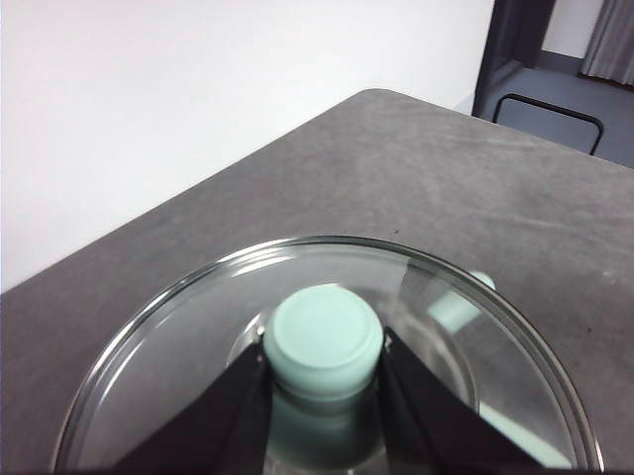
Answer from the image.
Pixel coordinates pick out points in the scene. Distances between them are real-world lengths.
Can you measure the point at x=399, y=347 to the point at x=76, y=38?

0.493 metres.

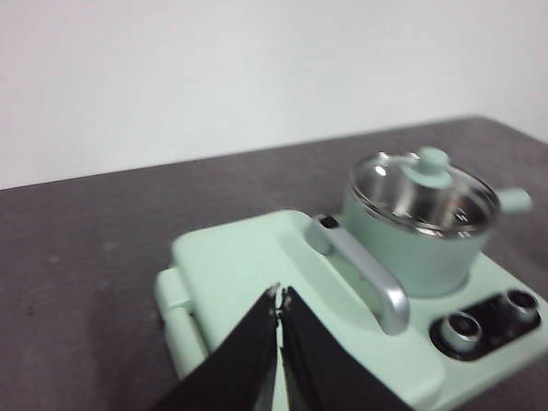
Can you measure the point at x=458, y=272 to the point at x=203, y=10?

0.522 metres.

